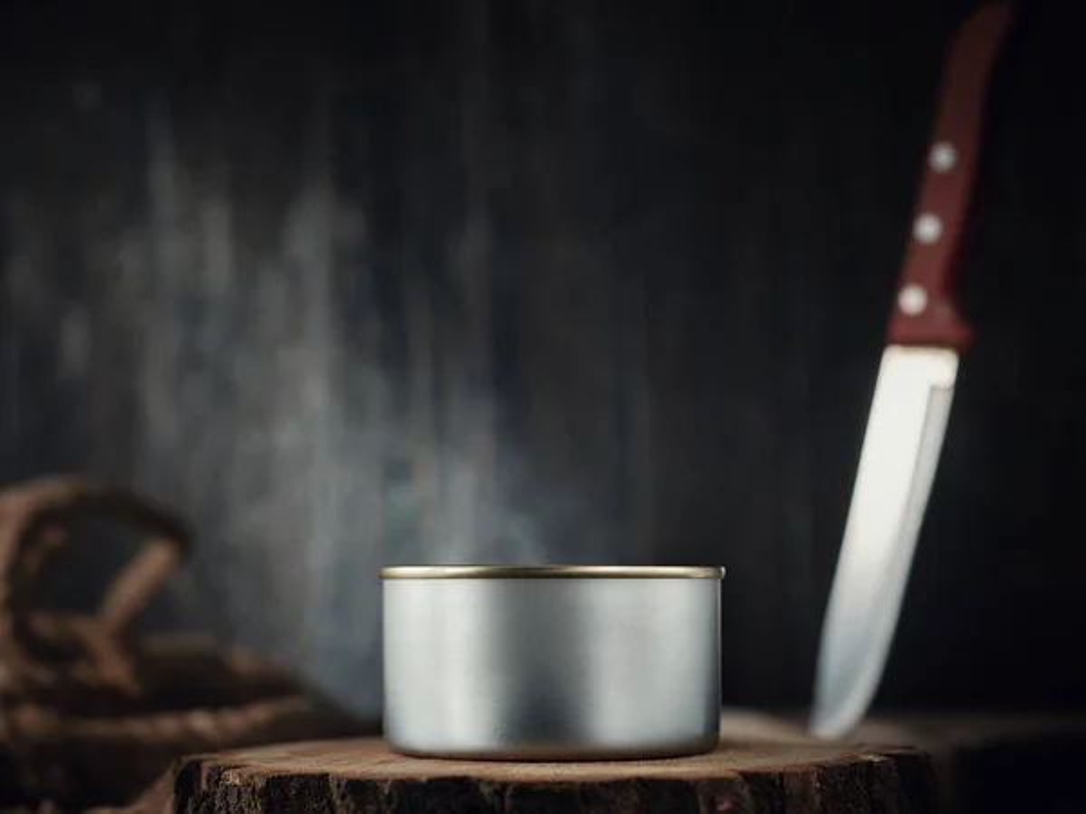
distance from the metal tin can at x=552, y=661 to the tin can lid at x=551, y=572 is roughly 0.022 m
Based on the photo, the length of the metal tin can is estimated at 0.084 m.
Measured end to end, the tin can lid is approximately 0.086 m.
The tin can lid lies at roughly 0.665 m from the camera.
